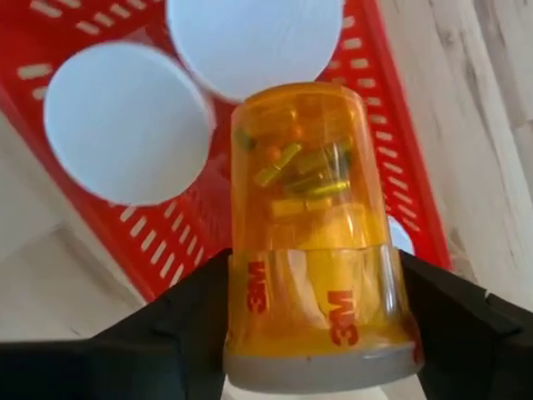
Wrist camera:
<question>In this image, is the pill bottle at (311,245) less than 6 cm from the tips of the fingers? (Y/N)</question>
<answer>Y</answer>
